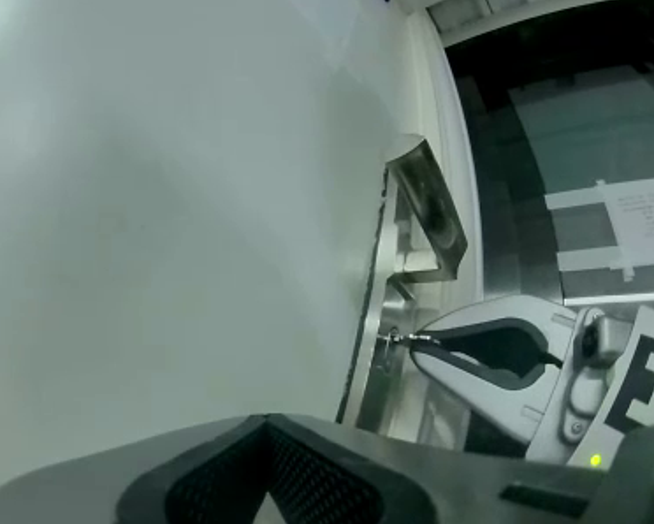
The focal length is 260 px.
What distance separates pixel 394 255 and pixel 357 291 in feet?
0.154

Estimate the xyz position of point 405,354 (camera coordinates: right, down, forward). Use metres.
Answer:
(0.073, 0.082, 0.236)

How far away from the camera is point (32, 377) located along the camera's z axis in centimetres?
4.8

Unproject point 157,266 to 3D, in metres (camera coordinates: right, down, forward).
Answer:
(-0.067, 0.001, 0.091)

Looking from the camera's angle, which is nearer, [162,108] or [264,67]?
[162,108]

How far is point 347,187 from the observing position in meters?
0.211

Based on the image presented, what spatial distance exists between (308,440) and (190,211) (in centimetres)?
10.4

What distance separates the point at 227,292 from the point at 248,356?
0.034m

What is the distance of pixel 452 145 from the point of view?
1.360 feet

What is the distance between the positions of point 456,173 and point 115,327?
0.438 metres

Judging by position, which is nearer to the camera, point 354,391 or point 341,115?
point 354,391

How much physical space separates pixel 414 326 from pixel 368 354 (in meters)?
0.081

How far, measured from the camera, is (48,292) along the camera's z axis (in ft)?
0.189

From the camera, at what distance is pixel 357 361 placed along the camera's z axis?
19.0cm

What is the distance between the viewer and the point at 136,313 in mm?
82

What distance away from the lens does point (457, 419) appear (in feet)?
0.829

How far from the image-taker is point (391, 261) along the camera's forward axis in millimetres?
224

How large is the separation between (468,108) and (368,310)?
93.9 centimetres

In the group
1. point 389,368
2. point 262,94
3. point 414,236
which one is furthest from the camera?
point 414,236

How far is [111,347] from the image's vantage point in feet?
0.238

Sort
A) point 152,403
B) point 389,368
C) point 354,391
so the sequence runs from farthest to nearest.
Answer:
point 389,368, point 354,391, point 152,403

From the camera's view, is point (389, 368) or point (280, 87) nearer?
point (280, 87)

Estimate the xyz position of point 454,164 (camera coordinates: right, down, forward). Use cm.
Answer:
(19.5, -14.7, 39.2)
